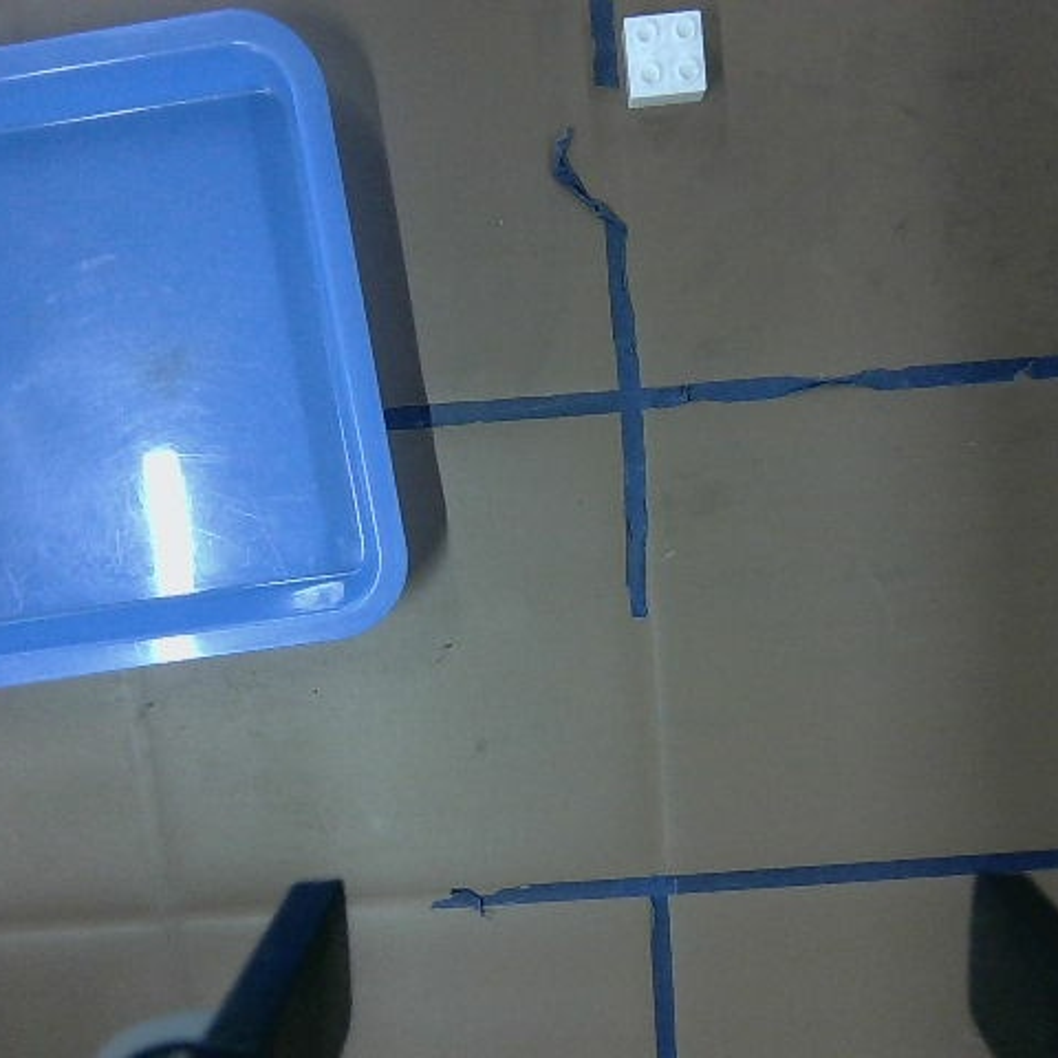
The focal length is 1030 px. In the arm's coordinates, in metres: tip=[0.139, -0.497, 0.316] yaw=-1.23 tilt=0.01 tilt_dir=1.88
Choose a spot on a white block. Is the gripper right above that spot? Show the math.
White block: pixel (664, 45)
Going straight down, the gripper lands at: (612, 577)
Gap right in the image ≈ 0.025 m
Gap up in the image ≈ 0.224 m
Image right, in the arm's axes = (cos(yaw), sin(yaw)) = (cos(-1.23), sin(-1.23)) = (0.334, -0.942)
Image up, in the arm's axes = (-sin(yaw), cos(yaw)) = (0.942, 0.334)
Move = gap right × image right + gap up × image up = 0.025 × (0.334, -0.942) + 0.224 × (0.942, 0.334) = (0.219, 0.051) m
Target = tip + move = (0.139, -0.497) + (0.219, 0.051) = (0.358, -0.446) m
Length of the move = √(0.219² + 0.051²) = 0.225 m
Lined up (within 0.02 m)? 0.225 ≥ 0.02, so no
